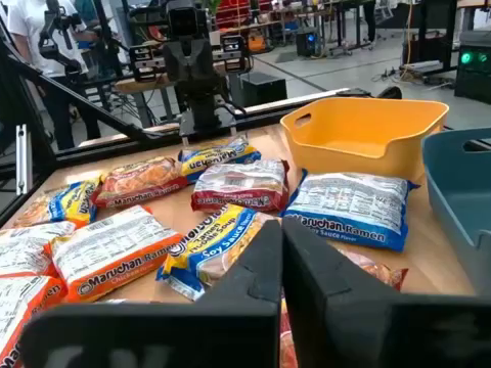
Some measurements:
Is the yellow-and-blue packet at pixel (214, 240) left or right of the robot hand?
My answer: left.
What is the distance that the fingertips are from the blue-trimmed packet at pixel (352, 209) (mm)? A rough figure will do.
The fingertips are 259 mm from the blue-trimmed packet at pixel (352, 209).
Estimate how far the orange-edged packet at pixel (112, 250) sits to the left or right of the gripper tips. Answer in mm. A rough figure will do.
Looks like 149 mm left.
Where along the depth axis is the orange-edged packet at pixel (112, 250), counting from the camera (mm)? A rough figure will do.
I'd estimate 346 mm.
